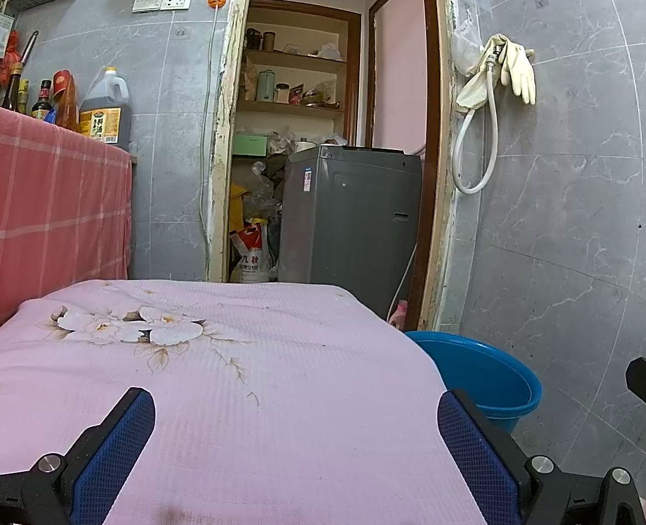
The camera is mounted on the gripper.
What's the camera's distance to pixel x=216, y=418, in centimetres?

Pixel x=216, y=418 is at a depth of 18.1 cm.

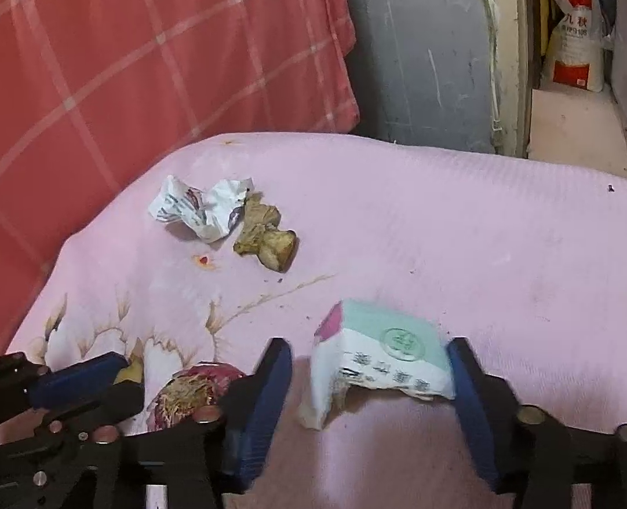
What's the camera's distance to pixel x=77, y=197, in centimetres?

Pixel x=77, y=197 is at a depth of 26.3 cm.

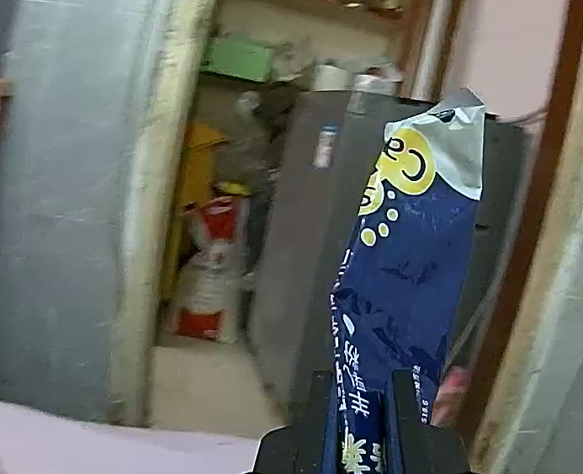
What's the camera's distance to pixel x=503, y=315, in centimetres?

Pixel x=503, y=315 is at a depth of 96.7 cm.

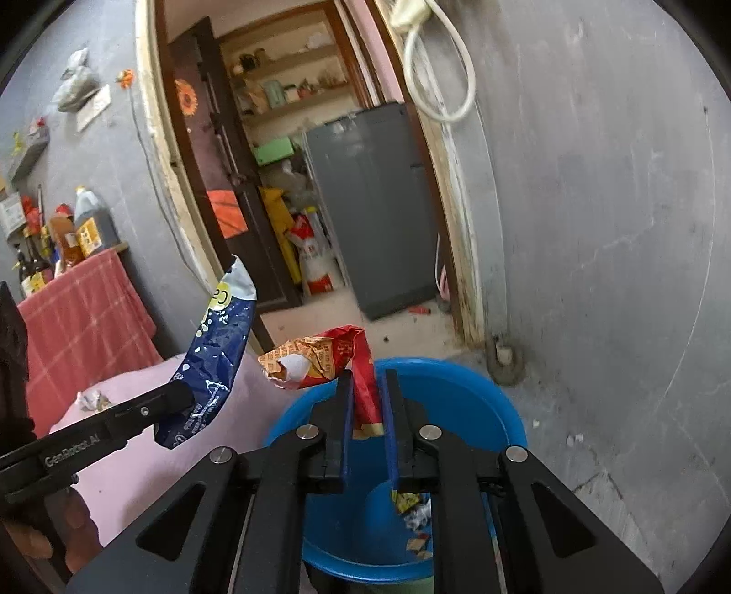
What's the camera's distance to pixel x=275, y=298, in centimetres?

Pixel x=275, y=298 is at a depth of 161.7 cm.

